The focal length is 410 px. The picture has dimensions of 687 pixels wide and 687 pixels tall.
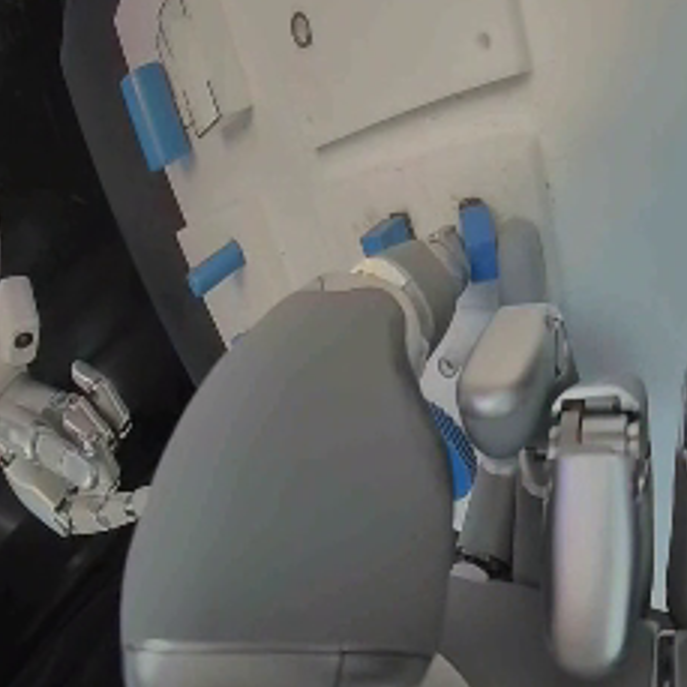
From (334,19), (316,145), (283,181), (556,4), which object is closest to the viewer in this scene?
(556,4)

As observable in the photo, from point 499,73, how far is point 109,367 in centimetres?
118.6

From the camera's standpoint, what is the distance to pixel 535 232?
0.120 meters

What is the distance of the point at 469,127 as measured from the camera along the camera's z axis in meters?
0.129

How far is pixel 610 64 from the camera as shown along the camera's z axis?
3.37 inches

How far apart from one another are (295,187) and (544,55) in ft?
0.482

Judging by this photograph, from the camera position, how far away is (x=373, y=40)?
131 mm

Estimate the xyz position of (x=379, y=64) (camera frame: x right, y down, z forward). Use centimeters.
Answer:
(1.0, -8.1, 13.4)

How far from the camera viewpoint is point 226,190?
0.918 feet

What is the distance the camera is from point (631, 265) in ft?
0.352

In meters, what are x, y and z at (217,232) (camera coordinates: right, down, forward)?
(-0.094, -0.064, 0.293)

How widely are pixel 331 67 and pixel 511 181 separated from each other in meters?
0.082

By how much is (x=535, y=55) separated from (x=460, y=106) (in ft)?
0.105

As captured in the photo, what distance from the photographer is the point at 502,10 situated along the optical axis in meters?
0.096

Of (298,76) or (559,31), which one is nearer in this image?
(559,31)

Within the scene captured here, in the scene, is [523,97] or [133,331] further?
[133,331]

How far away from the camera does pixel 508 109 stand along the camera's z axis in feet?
0.378

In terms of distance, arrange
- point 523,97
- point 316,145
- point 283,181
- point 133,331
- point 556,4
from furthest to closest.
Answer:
point 133,331 > point 283,181 > point 316,145 > point 523,97 > point 556,4

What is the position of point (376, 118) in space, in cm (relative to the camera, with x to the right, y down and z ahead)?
(1.0, -6.9, 14.7)

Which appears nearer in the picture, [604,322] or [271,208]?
[604,322]

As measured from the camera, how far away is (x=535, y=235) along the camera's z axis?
0.393 ft

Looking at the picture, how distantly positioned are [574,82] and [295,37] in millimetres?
115

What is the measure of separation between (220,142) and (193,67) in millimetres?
52
